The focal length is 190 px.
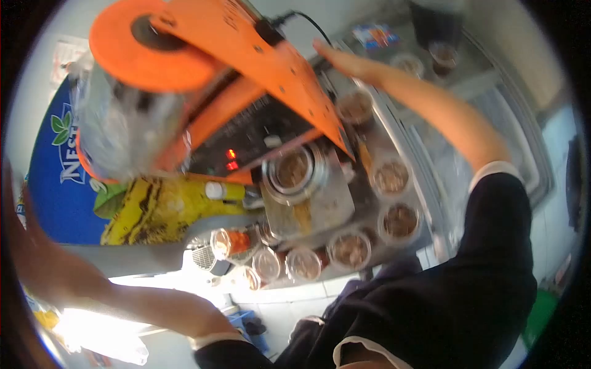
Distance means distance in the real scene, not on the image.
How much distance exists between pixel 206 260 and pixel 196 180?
0.467 metres

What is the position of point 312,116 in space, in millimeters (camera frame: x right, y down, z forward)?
(24, -88, 237)

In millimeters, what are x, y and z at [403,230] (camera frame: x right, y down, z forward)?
(215, 92, 320)

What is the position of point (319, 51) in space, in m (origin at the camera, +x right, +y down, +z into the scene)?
(0.041, -0.217, 0.253)

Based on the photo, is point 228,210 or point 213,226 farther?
point 228,210

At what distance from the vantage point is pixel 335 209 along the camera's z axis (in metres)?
0.315

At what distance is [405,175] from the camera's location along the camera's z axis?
335mm

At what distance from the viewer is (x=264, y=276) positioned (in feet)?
1.610

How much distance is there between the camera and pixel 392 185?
1.129ft

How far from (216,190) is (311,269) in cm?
27.7

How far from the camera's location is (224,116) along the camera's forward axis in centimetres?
18.5

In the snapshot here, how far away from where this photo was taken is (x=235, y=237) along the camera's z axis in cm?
50.4

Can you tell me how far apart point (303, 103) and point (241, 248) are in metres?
0.452

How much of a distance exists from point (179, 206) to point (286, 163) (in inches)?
9.06

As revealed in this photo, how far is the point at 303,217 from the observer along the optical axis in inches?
13.59

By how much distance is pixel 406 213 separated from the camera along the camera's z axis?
0.322m

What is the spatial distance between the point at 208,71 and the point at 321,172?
0.826 ft

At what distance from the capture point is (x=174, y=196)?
30.6 cm

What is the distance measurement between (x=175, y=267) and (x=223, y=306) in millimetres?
1970
